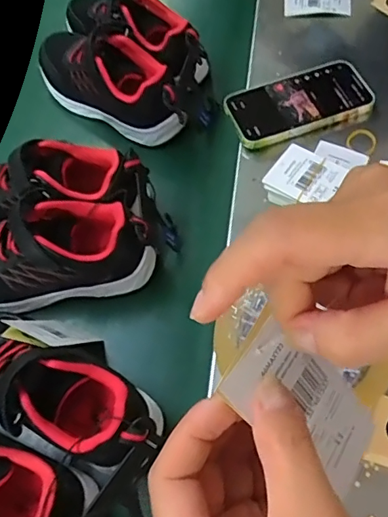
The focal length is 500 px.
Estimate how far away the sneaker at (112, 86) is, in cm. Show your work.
Opposite edges: (40, 47), (186, 117)
Physical size across the line of sight ≈ 18.0 cm
Apparent size = √((186 - 40)² + (117 - 47)²) = 162 px
Depth = focal length · physical size / apparent size = 500 · 18.0 / 162 = 55.6 cm
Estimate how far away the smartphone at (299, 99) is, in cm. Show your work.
Opposite edges: (234, 125), (367, 83)
Physical size across the line of sight ≈ 14.7 cm
Apparent size = √((367 - 234)² + (125 - 83)²) = 139 px
Depth = focal length · physical size / apparent size = 500 · 14.7 / 139 = 52.9 cm
